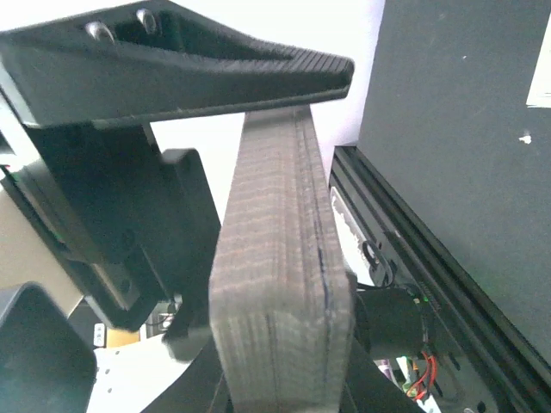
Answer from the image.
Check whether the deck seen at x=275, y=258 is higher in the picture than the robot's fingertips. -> Yes.
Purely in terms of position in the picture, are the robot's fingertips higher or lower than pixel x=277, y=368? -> Higher.
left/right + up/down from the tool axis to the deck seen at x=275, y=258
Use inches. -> Left: 0.1 inches and up: 1.8 inches.
